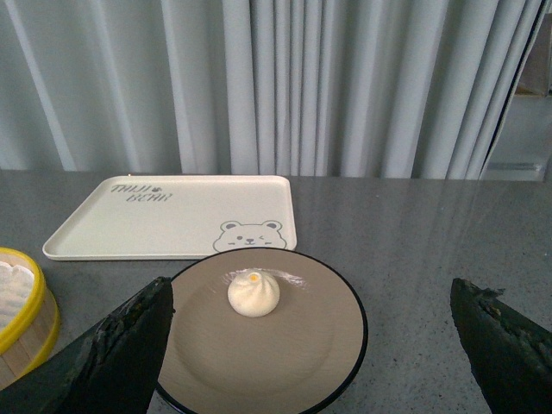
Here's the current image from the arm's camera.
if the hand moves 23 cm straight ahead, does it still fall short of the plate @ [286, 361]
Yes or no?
no
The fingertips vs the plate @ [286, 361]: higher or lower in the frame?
higher
